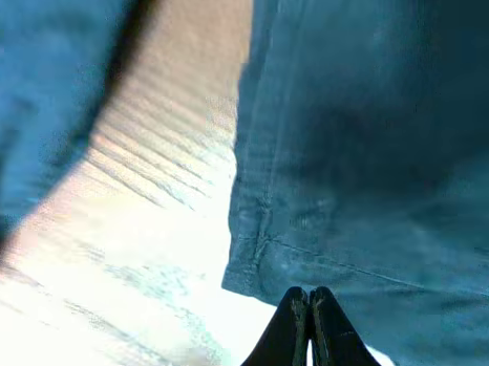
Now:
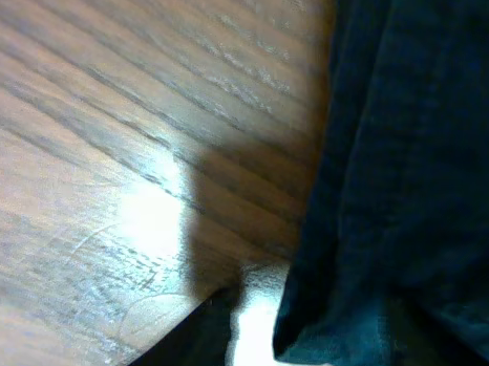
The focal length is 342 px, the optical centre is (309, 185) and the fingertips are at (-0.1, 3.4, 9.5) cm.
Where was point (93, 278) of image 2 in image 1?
[173, 272]
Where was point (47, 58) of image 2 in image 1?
[156, 157]
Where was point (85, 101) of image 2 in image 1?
[172, 176]
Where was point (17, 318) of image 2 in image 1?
[135, 295]
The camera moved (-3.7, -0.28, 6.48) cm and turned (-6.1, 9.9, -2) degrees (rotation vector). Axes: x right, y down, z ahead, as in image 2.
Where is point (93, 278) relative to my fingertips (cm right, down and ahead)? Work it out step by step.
Match in image 1: (173, 272)
Lens distortion: small
Corrected for the turn = (173, 272) rotated by (6.1, -9.9, 2) degrees = (100, 234)
Parallax in y = 234 - 278 = -44 px
Pixels from centre = 234 - 185 = 49 px
Depth = (focal length · move down - pixels from centre · move ahead) / parallax = (342 · (-0.28) - 49 · 6.48) / (-44) = (-95.76 - 317.52) / (-44) = -413.28 / (-44) = 9.4 cm
Right of the camera = (x - centre x) · depth / focal length = (93 - 309) · 9.4 / 342 = -5.9 cm
Down from the camera = (y - centre y) · depth / focal length = (278 - 185) · 9.4 / 342 = 2.6 cm
Offset = (right, down, depth) - fingertips = (-5.9, 2.6, 9.4) - (-0.1, 3.4, 9.5) = (-5.8, -0.8, -0.1) cm
Is that point where the fingertips would close? no
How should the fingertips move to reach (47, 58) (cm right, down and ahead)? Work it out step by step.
Match in image 1: (156, 157)
Lens distortion: small
Corrected for the turn = (156, 157) rotated by (6.1, -9.9, 2) degrees = (77, 108)
Parallax in y = 108 - 58 = 50 px
Pixels from centre = 108 - 185 = -77 px
Depth = (focal length · move down - pixels from centre · move ahead) / parallax = (342 · (-0.28) - (-77) · 6.48) / 50 = (-95.76 - (-498.96)) / 50 = 403.2 / 50 = 8.1 cm
Right of the camera = (x - centre x) · depth / focal length = (47 - 309) · 8.1 / 342 = -6.2 cm
Down from the camera = (y - centre y) · depth / focal length = (58 - 185) · 8.1 / 342 = -3.0 cm
Offset = (right, down, depth) - fingertips = (-6.2, -3.0, 8.1) - (-0.1, 3.4, 9.5) = (-6.1, -6.4, -1.4) cm
Is that point where the fingertips would close? no
